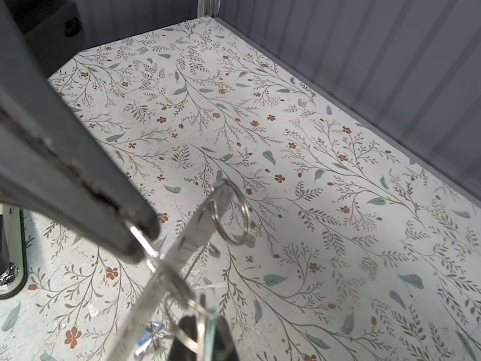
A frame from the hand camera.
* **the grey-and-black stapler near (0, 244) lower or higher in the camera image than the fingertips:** higher
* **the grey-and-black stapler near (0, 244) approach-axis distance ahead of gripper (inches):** 7.8
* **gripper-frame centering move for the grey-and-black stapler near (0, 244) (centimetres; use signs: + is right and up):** [-22.1, -13.8]
